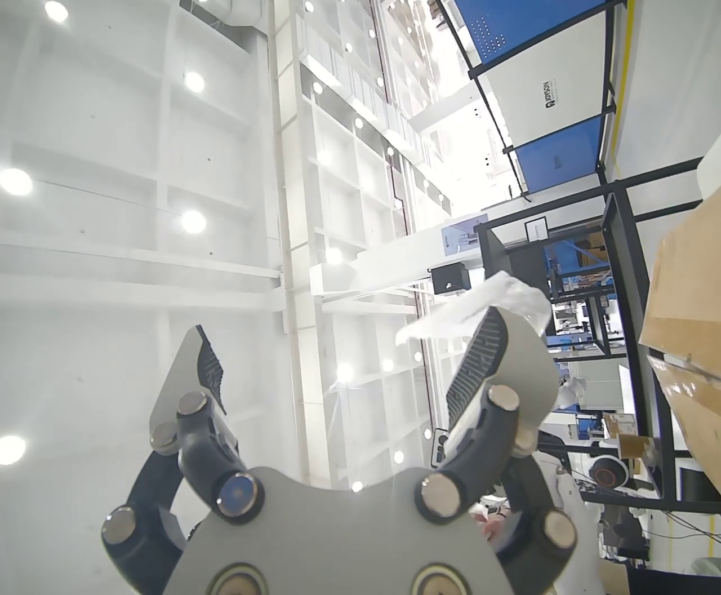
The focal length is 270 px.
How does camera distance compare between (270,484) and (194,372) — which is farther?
(194,372)

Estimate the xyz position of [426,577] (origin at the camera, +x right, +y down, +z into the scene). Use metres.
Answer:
(0.013, 0.049, 0.045)

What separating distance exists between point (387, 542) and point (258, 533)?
0.97 inches

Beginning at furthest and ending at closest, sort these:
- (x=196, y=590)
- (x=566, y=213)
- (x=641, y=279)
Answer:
1. (x=566, y=213)
2. (x=641, y=279)
3. (x=196, y=590)

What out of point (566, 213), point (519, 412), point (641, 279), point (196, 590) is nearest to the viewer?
point (196, 590)

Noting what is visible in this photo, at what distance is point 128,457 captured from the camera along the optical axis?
253.1 centimetres

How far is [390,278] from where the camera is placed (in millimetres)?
4009

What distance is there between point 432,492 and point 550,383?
2.01 inches

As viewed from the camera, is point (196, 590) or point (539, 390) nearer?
point (196, 590)

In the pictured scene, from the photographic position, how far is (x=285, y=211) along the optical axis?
12.998ft

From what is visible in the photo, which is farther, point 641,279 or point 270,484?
point 641,279

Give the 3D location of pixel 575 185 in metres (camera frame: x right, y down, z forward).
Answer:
(2.833, -1.392, 3.244)

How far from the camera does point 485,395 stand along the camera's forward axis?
0.252ft

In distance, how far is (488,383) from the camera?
8.0 cm

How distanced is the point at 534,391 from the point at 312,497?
0.222 ft

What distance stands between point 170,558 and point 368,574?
0.045 meters

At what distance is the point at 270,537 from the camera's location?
50 millimetres

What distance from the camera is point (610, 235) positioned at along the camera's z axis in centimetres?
80.8

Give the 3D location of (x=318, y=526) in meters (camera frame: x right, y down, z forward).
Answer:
(-0.007, 0.045, 0.052)

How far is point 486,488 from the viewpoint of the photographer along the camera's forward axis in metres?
0.061

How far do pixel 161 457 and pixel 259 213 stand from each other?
4195 millimetres

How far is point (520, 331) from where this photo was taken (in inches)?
3.41

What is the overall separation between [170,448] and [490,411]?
88 millimetres
